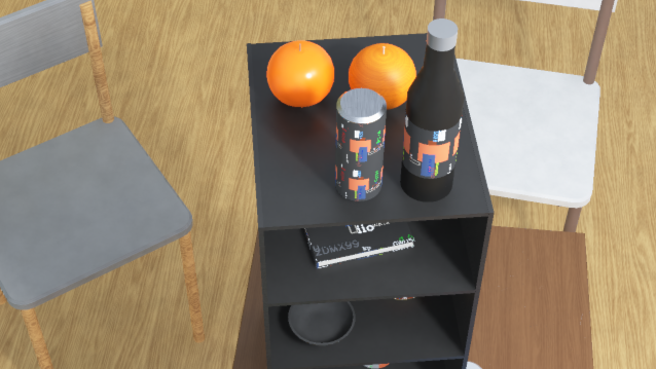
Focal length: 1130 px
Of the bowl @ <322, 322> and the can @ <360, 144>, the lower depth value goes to the can.
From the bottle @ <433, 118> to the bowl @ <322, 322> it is 1.4 ft.
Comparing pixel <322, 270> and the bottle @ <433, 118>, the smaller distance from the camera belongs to the bottle @ <433, 118>.
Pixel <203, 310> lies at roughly 9.5 ft from the camera.
